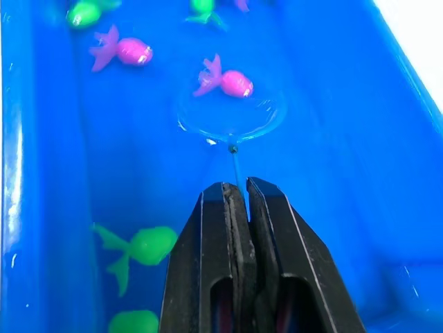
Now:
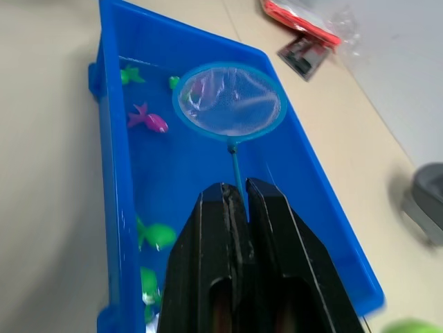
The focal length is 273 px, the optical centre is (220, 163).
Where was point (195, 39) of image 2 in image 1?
out of view
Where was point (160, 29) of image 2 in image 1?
out of view
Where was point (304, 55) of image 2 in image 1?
out of view
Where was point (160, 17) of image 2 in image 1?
out of view
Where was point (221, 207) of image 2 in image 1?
on the gripper
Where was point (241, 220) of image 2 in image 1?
on the gripper
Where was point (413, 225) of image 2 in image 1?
out of view
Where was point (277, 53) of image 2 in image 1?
out of view
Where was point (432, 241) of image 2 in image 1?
out of view
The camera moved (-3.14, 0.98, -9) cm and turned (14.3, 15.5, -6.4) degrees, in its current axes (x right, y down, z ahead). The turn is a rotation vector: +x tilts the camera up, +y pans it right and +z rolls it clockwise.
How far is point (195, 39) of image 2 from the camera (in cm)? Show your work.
In image 1: out of view, so can't triangulate
Estimated depth ≈ 29.8 cm
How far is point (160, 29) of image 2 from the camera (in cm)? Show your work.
In image 1: out of view, so can't triangulate
Estimated depth ≈ 27.6 cm
